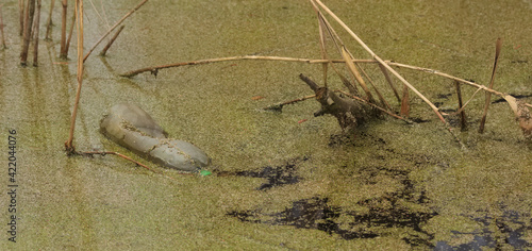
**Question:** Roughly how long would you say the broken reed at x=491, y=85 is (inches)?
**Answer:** 11.0 in

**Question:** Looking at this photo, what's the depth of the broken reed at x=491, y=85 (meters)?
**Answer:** 2.808 m

